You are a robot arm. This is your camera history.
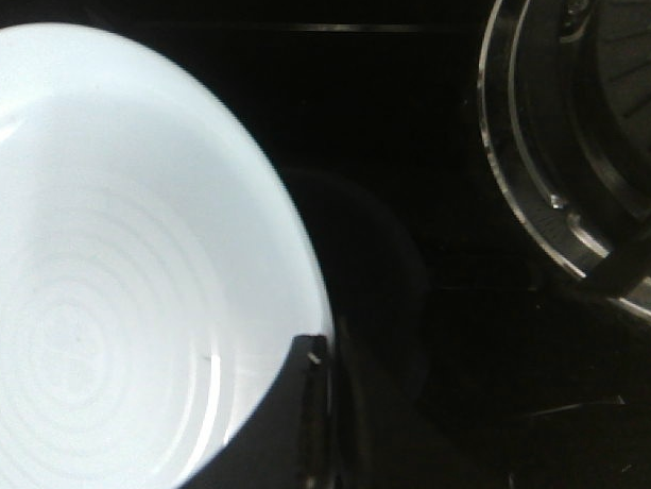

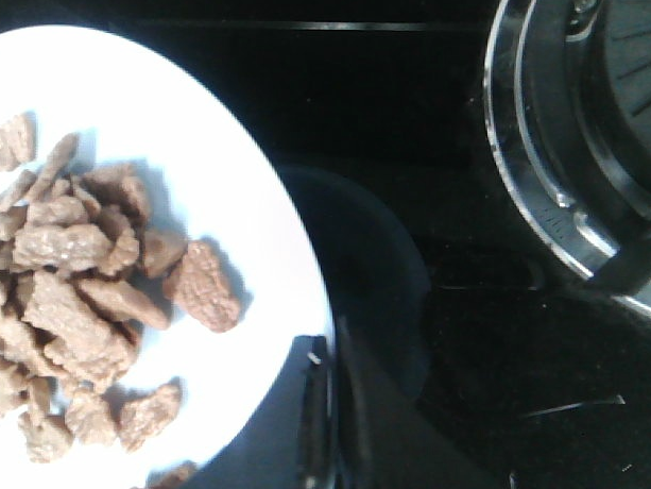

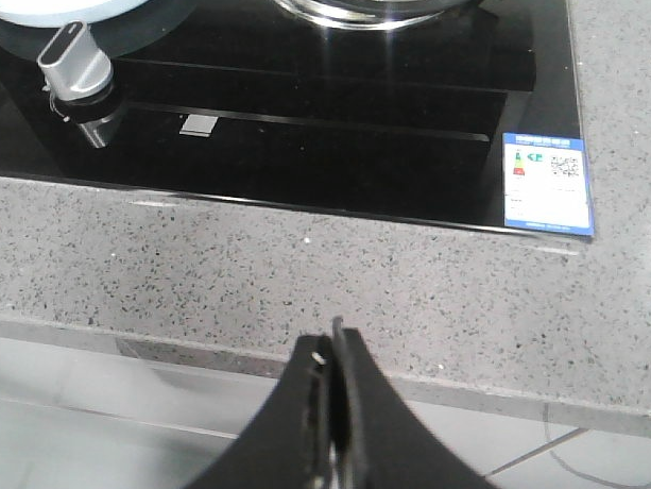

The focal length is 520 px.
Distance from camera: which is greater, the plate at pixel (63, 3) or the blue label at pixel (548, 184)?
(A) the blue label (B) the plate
B
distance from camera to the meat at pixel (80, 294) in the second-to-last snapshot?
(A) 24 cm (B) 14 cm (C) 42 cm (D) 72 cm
B
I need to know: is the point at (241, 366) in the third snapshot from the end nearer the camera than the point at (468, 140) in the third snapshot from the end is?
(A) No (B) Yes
B
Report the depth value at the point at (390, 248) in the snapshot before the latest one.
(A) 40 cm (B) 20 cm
B
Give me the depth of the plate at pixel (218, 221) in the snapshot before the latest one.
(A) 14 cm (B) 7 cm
A
